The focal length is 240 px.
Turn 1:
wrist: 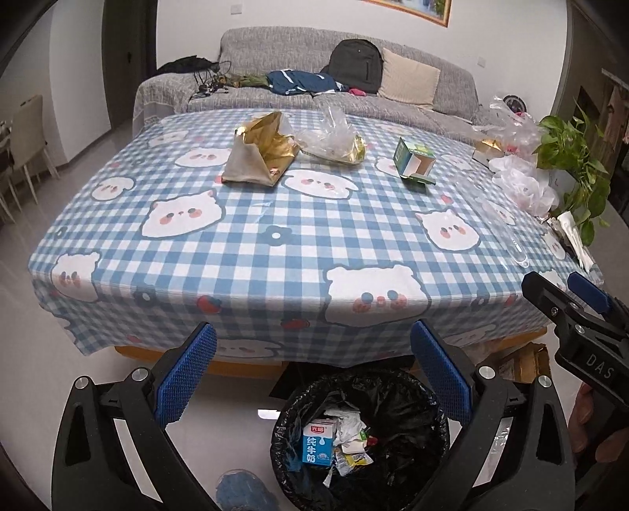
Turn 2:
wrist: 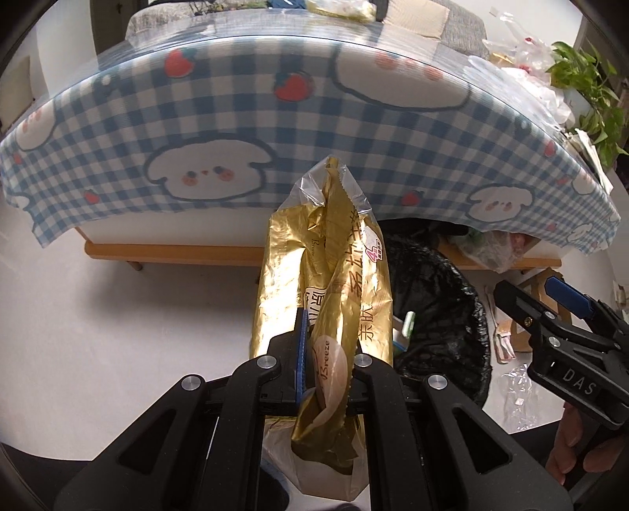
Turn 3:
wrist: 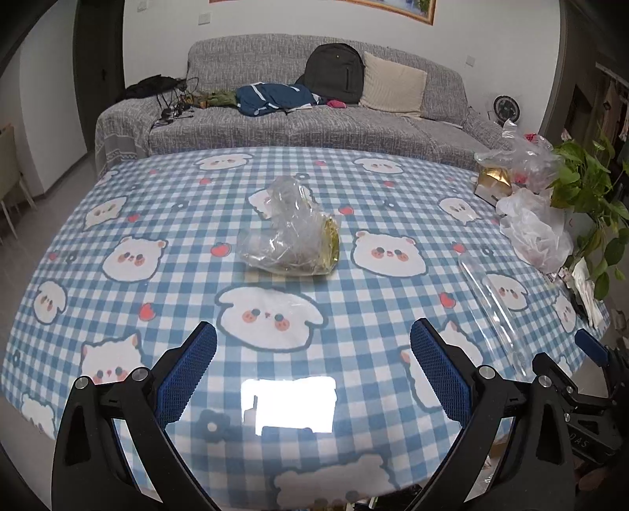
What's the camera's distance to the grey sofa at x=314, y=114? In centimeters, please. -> 93.9 cm
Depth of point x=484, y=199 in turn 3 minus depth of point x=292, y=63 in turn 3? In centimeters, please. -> -62.7 cm
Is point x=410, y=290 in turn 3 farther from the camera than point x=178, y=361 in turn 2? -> no
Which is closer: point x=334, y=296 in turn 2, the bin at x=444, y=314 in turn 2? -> point x=334, y=296 in turn 2
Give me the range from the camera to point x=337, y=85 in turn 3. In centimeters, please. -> 110.8 cm
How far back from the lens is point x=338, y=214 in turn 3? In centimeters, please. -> 35.2 cm
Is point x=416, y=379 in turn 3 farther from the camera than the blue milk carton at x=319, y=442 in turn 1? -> no
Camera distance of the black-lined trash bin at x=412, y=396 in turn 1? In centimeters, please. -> 34.7 cm
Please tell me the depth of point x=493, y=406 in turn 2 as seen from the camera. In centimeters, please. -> 42.6 cm
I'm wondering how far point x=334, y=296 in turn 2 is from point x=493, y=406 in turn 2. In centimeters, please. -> 72.0 cm
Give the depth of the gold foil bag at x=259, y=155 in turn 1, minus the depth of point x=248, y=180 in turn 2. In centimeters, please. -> 6.0 cm
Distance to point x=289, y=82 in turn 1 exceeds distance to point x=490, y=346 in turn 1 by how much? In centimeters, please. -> 58.0 cm
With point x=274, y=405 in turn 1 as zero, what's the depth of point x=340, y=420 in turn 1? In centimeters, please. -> -7.3 cm
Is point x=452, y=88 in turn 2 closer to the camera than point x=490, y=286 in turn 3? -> yes
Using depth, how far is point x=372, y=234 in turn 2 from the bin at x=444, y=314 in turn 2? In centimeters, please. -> 22.7 cm
